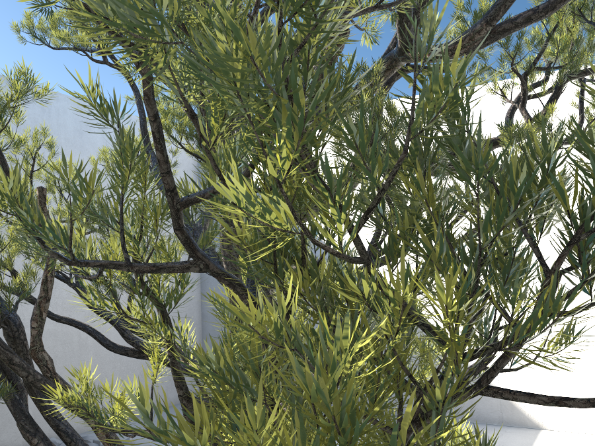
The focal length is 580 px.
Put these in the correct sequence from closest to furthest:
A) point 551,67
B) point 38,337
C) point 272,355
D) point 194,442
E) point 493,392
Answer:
point 194,442 < point 272,355 < point 493,392 < point 38,337 < point 551,67

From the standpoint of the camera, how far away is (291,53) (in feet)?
0.88

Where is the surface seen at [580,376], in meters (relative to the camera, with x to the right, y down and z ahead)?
(2.13, 1.15, 4.29)

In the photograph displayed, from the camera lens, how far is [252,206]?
0.91 feet

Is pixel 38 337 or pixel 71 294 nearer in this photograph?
pixel 38 337

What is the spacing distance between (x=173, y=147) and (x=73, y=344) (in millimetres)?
2209

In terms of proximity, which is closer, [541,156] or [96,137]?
[541,156]

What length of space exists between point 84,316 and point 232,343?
463cm

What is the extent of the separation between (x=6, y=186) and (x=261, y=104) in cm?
22

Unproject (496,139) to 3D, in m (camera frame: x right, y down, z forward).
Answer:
(0.58, -0.24, 1.73)

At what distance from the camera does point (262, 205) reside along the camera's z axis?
274 millimetres

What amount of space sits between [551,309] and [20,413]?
1402 mm

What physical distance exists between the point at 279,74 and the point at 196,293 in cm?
596

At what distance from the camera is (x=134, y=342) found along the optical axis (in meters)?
1.97

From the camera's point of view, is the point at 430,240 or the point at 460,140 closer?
the point at 460,140

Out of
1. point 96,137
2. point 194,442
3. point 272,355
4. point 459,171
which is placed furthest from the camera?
point 96,137

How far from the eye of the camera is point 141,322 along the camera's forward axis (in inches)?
22.4

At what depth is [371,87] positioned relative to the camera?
160 cm

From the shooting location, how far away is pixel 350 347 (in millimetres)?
303

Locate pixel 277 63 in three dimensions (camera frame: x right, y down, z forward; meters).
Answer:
(-0.01, -0.06, 0.22)

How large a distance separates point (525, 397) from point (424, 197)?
0.41ft

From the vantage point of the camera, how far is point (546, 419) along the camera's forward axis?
438 cm

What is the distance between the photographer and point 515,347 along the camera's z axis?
0.97ft
